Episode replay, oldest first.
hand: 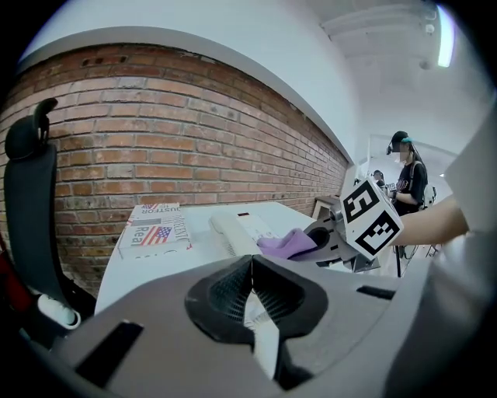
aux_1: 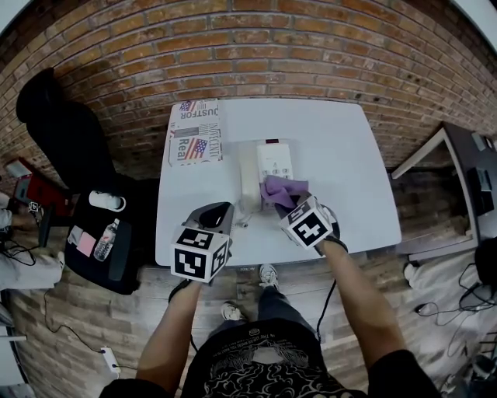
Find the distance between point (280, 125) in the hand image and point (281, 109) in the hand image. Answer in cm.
My estimate is 10.7 centimeters.
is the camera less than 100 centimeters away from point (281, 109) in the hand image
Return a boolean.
True
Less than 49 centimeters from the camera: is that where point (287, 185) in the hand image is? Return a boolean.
False
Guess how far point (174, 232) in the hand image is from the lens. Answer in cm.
Close to 26.0 centimeters.
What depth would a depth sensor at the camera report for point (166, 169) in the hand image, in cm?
Point (166, 169) in the hand image sits about 41.0 centimeters away.
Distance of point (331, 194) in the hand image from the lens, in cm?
It's 165.1 centimeters away.
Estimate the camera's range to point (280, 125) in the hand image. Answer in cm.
About 67.8 centimeters.
